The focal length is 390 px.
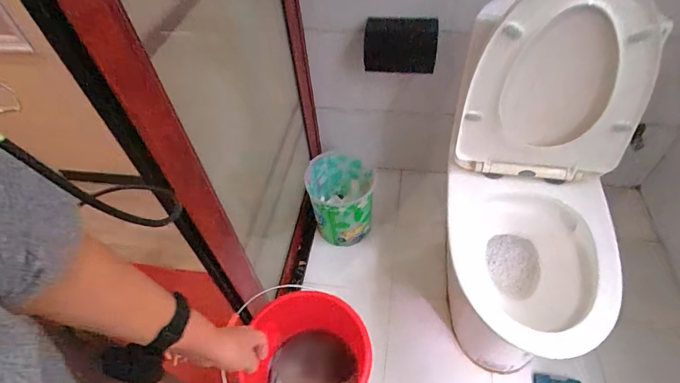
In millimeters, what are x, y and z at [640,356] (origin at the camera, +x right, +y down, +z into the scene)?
(947, 519, 1218)

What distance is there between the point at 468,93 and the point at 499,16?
17.5 cm

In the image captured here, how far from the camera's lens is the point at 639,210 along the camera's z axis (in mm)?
1414

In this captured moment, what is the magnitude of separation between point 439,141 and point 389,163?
220 millimetres

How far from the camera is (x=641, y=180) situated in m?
1.414

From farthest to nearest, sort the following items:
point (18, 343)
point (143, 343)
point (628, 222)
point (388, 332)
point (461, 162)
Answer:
point (628, 222) > point (388, 332) > point (461, 162) > point (143, 343) > point (18, 343)

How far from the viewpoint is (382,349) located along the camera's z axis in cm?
117.4

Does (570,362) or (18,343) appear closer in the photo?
(18,343)

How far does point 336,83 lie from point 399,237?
0.664 metres

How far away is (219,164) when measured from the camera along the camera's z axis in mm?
1300

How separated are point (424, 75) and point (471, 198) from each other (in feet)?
1.472

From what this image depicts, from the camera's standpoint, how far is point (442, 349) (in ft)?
3.753

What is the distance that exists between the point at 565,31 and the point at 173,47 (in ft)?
3.046

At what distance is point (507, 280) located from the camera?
1.025m

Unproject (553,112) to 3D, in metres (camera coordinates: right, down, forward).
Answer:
(0.507, -0.187, 0.921)

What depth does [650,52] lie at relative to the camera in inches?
30.98

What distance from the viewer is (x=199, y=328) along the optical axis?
18.72 inches

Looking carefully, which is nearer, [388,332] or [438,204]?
[388,332]

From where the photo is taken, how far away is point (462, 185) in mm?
1072

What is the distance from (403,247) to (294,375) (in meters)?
0.725

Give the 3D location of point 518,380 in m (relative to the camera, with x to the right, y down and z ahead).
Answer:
(0.502, 0.532, 1.090)

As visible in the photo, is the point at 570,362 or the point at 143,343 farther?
the point at 570,362

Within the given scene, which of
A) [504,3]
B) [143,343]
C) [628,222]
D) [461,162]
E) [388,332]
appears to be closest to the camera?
[143,343]
